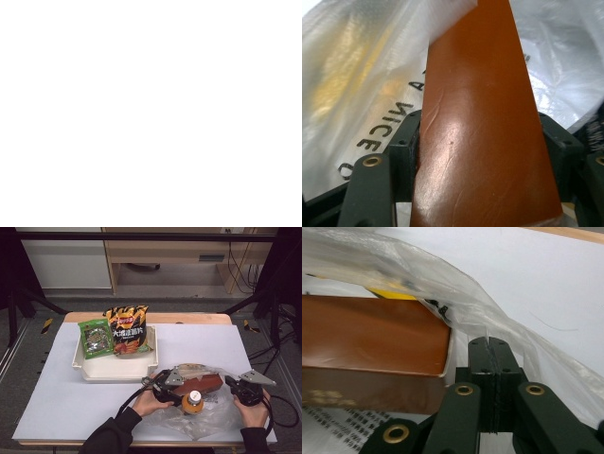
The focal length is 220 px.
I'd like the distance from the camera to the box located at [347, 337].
12 cm

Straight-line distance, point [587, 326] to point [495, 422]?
18 cm

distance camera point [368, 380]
10 cm

